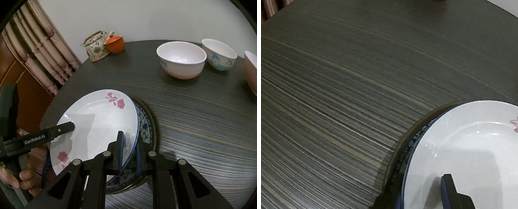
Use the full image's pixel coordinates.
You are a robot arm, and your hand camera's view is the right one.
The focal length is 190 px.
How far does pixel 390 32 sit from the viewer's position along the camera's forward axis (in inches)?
10.17

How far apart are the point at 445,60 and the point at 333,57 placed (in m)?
0.143

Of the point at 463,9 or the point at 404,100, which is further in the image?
the point at 463,9

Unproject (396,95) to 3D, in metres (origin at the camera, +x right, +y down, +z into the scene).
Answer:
(0.008, -0.010, 0.203)

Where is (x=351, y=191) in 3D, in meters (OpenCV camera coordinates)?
(-0.036, 0.073, 0.150)

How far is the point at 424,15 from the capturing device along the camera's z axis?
29.2 cm

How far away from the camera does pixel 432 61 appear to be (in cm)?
23.3

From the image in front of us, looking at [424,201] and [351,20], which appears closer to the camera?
[424,201]

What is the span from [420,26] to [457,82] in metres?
0.112

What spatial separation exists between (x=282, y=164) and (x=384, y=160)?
10.2 centimetres

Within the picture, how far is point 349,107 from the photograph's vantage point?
0.630 feet

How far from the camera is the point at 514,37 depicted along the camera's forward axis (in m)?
0.299

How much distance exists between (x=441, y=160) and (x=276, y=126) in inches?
6.61

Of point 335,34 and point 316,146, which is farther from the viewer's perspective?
point 335,34

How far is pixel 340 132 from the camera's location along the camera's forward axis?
0.177 metres

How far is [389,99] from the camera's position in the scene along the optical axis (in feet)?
0.655

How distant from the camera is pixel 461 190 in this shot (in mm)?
121

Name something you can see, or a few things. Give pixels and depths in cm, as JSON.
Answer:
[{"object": "dark striped round table", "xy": [319, 88], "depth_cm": 20.2}]
